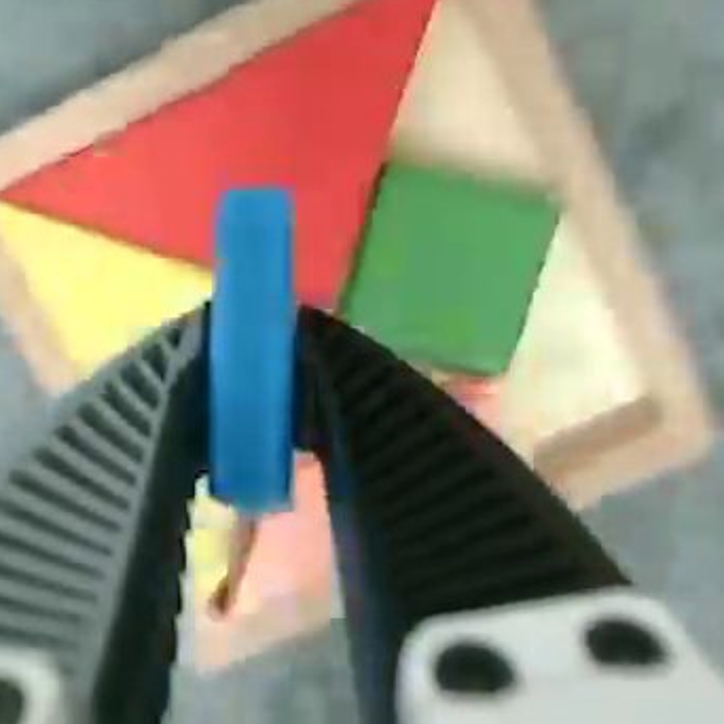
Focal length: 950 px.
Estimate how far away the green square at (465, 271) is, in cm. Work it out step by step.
Real size ≈ 3.5 cm
Edge pixels: (363, 239), (533, 293)
Apparent size = √((533 − 363)² + (293 − 239)²) = 178 px
Distance = focal length × real size ÷ apparent size = 950 × 3.5 ÷ 178 = 18.7 cm
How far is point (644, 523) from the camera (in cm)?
19.9
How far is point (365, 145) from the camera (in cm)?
17.4
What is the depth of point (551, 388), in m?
0.19
